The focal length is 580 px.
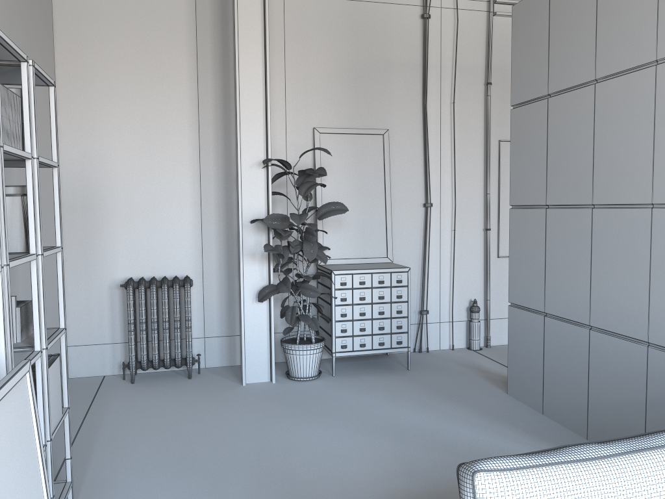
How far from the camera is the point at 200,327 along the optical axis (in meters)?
5.83

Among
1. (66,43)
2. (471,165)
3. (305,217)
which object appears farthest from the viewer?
(471,165)

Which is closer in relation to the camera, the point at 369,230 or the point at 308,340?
the point at 308,340

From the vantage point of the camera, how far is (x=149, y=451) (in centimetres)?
385

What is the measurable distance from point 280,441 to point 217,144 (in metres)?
3.06

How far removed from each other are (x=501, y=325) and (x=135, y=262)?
161 inches

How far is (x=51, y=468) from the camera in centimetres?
262

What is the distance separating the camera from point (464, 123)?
21.0 ft

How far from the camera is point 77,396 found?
5005 millimetres

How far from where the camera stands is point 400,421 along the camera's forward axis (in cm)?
435

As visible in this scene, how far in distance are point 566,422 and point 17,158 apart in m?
3.86

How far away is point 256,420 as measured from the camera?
4.41 metres

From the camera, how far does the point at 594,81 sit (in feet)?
12.5

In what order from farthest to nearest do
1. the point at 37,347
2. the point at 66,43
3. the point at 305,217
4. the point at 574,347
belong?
the point at 66,43 > the point at 305,217 > the point at 574,347 > the point at 37,347

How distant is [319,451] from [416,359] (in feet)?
8.17

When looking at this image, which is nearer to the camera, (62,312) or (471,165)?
(62,312)

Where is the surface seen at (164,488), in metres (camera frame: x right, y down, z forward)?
(-0.98, 1.39, 3.35)

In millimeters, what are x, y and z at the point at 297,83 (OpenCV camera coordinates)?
(-363, -1702, 5909)

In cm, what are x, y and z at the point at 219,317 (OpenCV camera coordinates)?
(-115, 69, 587)

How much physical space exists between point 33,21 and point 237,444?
3657 mm

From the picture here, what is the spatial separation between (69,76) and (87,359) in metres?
2.69

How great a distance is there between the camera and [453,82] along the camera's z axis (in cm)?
634

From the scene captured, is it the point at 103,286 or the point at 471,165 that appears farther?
the point at 471,165
